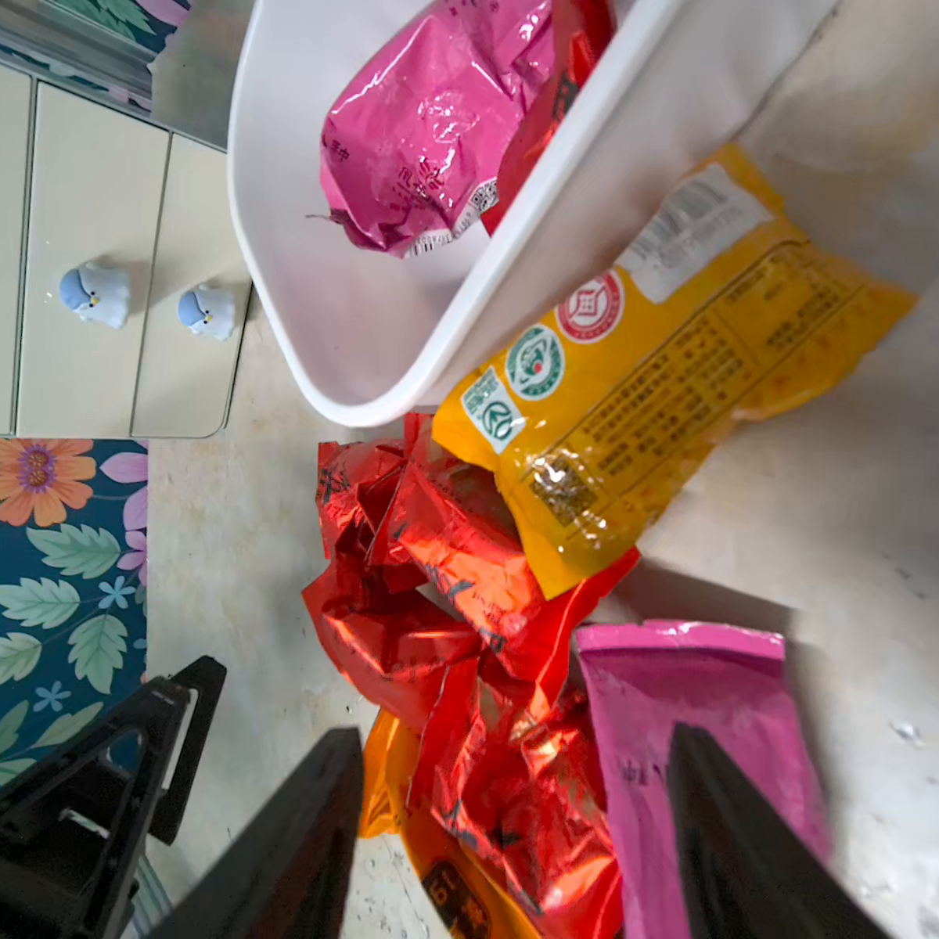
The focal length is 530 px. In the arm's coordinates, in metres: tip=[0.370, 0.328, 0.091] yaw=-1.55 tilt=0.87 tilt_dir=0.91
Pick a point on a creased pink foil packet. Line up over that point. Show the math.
Creased pink foil packet: pixel (670, 673)
Going straight down, the gripper lands at: (637, 680)
Offset right in the image ≈ 0.006 m
Offset up in the image ≈ 0.002 m
Image right, in the arm's axes = (cos(yaw), sin(yaw)) = (cos(-1.55), sin(-1.55)) = (0.021, -1.000)
Image up, in the arm's axes = (-sin(yaw), cos(yaw)) = (1.000, 0.021)
Move = offset right × image right + offset up × image up = 0.006 × (0.021, -1.000) + 0.002 × (1.000, 0.021) = (0.002, -0.006) m
Target = tip + move = (0.370, 0.328) + (0.002, -0.006) = (0.372, 0.322) m
Length of the move = √(0.002² + (-0.006)²) = 0.006 m
Lined up before moving (within 0.02 m)? 0.006 < 0.02, so yes
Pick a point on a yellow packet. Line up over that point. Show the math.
Yellow packet: pixel (728, 321)
Going straight down, the gripper lands at: (637, 680)
Offset right in the image ≈ 0.031 m
Offset up in the image ≈ 0.076 m
Image right, in the arm's axes = (cos(yaw), sin(yaw)) = (cos(-1.55), sin(-1.55)) = (0.021, -1.000)
Image up, in the arm's axes = (-sin(yaw), cos(yaw)) = (1.000, 0.021)
Move = offset right × image right + offset up × image up = 0.031 × (0.021, -1.000) + 0.076 × (1.000, 0.021) = (0.077, -0.029) m
Target = tip + move = (0.370, 0.328) + (0.077, -0.029) = (0.447, 0.299) m
Length of the move = √(0.077² + (-0.029)²) = 0.082 m
Lined up before moving (within 0.02 m)? 0.082 ≥ 0.02, so no
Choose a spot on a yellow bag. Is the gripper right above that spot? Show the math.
Yellow bag: pixel (477, 908)
Going straight down, the gripper lands at: (637, 680)
Offset right in the image ≈ -0.051 m
Offset up in the image ≈ -0.076 m
Image right, in the arm's axes = (cos(yaw), sin(yaw)) = (cos(-1.55), sin(-1.55)) = (0.021, -1.000)
Image up, in the arm's axes = (-sin(yaw), cos(yaw)) = (1.000, 0.021)
Move = offset right × image right + offset up × image up = -0.051 × (0.021, -1.000) + (-0.076) × (1.000, 0.021) = (-0.077, 0.049) m
Target = tip + move = (0.370, 0.328) + (-0.077, 0.049) = (0.293, 0.377) m
Length of the move = √((-0.077)² + 0.049²) = 0.091 m
Lined up (within 0.02 m)? 0.091 ≥ 0.02, so no
